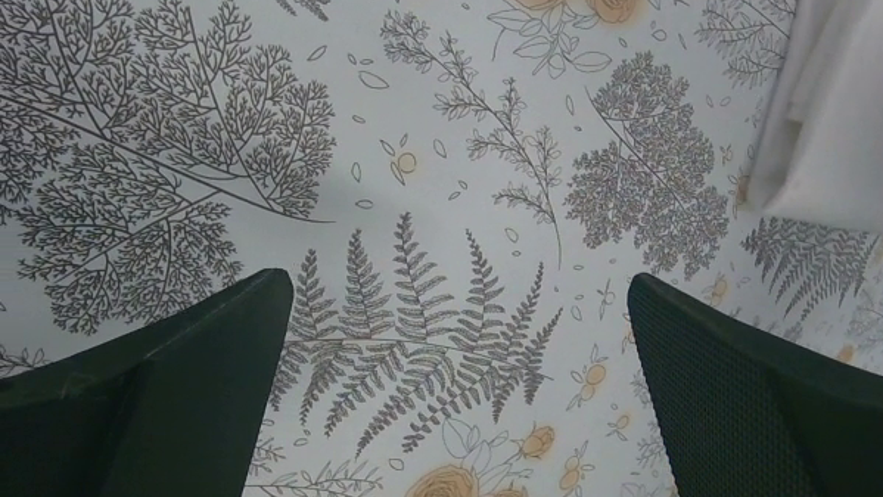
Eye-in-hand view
[request] how much further does the gripper need to advance to be level with the off-white cloth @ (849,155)
[reply] around 6.0 inches
[request] What lateral correction lines the TCP up with the off-white cloth?
[reply] right: 8.7 inches
